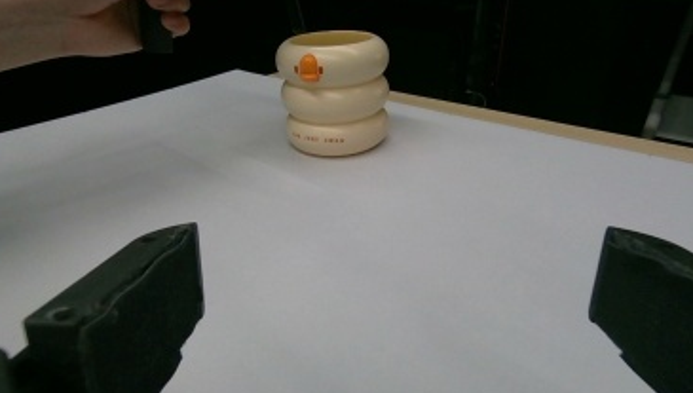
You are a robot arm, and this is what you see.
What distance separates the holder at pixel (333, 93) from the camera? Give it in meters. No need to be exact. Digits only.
0.36
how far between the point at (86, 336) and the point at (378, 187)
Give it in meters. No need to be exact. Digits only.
0.29
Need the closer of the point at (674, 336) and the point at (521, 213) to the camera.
point at (674, 336)
